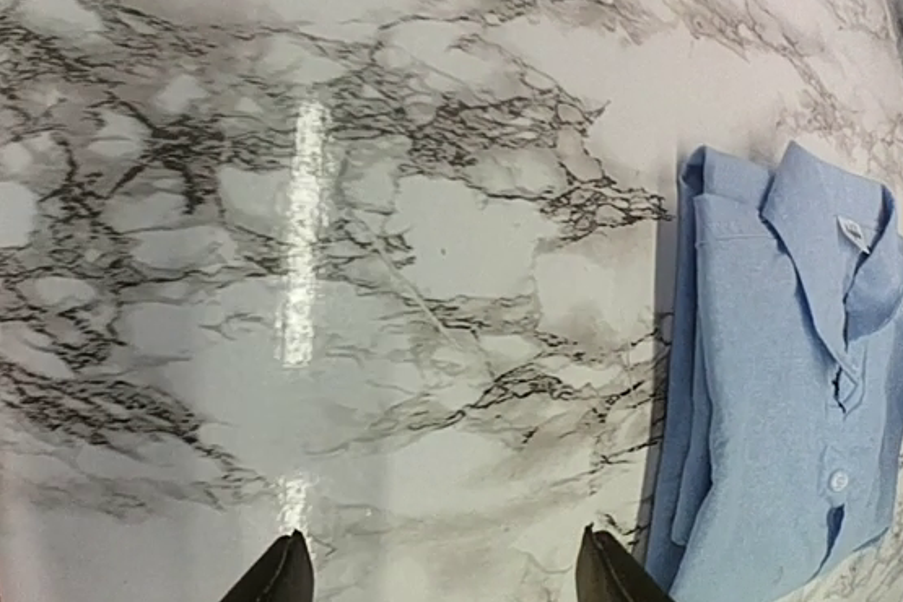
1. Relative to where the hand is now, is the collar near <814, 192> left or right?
right
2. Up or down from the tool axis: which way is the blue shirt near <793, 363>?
down
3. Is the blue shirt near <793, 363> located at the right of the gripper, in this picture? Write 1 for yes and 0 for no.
1
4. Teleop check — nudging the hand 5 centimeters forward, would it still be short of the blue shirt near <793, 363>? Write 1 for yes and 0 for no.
1
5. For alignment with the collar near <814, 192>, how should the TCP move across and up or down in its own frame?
18.4 centimeters right / 3.1 centimeters up
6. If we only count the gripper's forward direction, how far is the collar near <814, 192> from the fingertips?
approximately 16.1 centimeters
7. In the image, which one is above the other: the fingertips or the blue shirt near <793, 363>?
the blue shirt near <793, 363>
